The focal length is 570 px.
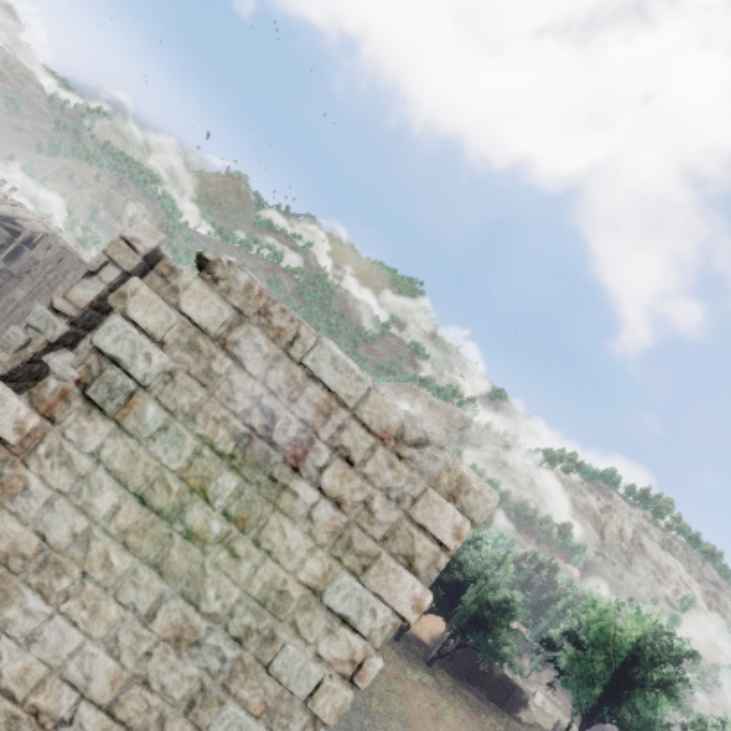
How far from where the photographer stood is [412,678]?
38.9 metres

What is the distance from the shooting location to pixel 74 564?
555cm

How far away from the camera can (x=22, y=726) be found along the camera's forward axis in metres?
5.44

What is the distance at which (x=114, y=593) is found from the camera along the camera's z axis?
5.64m

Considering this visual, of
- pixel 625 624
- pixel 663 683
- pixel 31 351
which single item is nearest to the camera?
pixel 31 351

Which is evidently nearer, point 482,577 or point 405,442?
point 405,442

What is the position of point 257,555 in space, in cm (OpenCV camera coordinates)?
(-114, 195, 601)

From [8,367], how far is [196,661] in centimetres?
524

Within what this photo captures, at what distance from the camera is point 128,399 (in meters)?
5.60

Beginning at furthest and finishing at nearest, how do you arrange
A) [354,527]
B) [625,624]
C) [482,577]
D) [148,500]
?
1. [482,577]
2. [625,624]
3. [354,527]
4. [148,500]

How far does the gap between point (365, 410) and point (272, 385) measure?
1.05m

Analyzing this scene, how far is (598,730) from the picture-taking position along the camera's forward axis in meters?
72.0

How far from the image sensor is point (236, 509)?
5.95 m

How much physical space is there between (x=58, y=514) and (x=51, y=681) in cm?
156

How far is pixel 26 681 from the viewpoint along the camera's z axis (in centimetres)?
544

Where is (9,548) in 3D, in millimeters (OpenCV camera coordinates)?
(-3426, 1751, 5393)

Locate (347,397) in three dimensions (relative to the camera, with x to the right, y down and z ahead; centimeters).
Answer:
(-22, 33, 623)

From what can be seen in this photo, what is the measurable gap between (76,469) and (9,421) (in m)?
0.78

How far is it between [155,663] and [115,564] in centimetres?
105

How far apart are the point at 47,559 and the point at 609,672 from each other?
43.8 meters

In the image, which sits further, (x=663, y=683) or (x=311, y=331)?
(x=663, y=683)

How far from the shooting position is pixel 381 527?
6.36m

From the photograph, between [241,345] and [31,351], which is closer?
[241,345]
